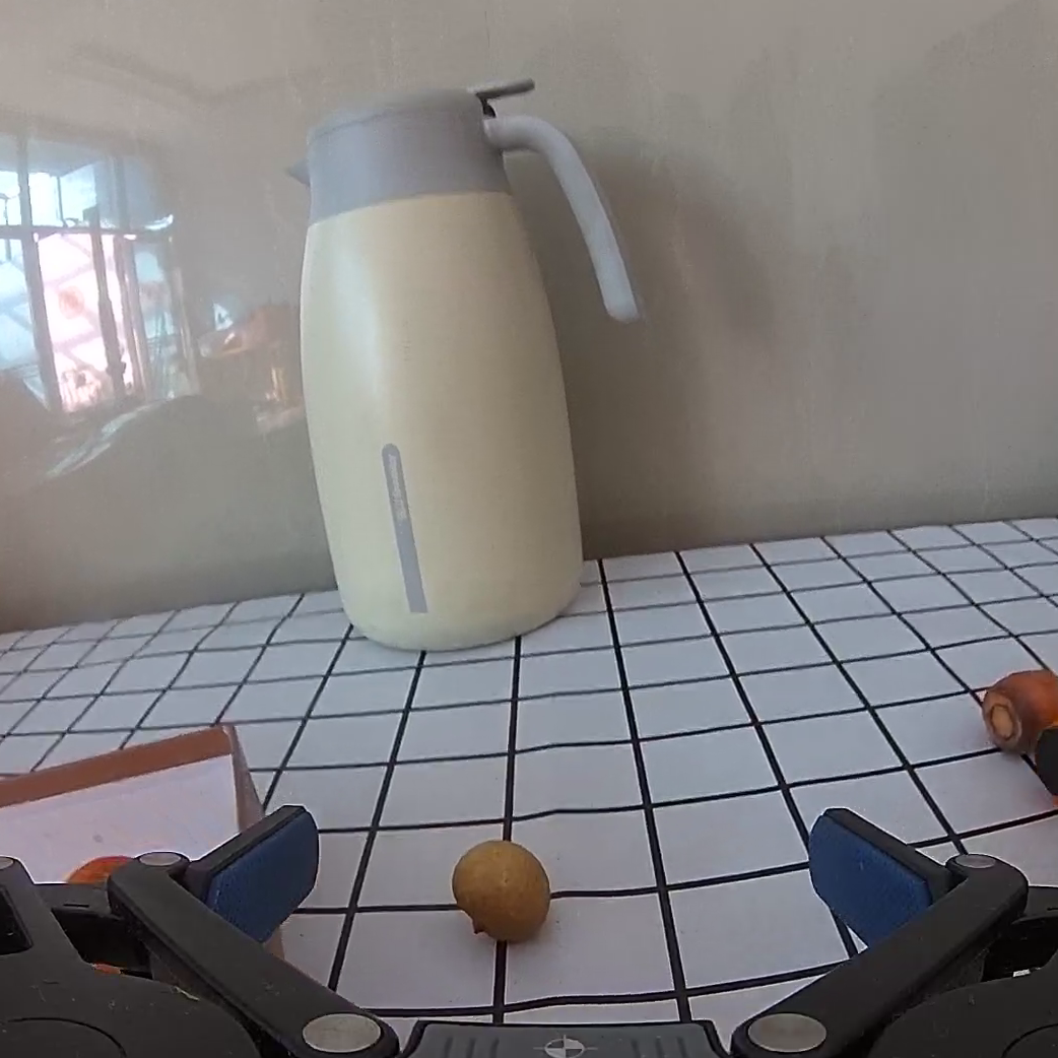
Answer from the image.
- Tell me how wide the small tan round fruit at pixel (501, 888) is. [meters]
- Approximately 0.025m.
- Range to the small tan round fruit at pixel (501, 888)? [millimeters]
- Estimated at 194mm.
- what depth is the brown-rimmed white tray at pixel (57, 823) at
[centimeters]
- About 21.5cm from the camera.
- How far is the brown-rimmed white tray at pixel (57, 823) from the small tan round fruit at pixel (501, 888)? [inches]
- approx 6.3in
